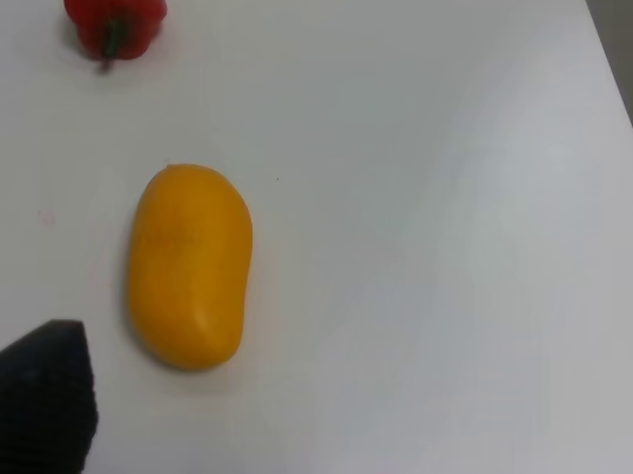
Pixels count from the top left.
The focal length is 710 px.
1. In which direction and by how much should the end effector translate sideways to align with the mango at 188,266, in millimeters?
About 99 millimeters left.
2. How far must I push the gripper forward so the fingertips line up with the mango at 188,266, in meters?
0.224 meters in the pointing direction.
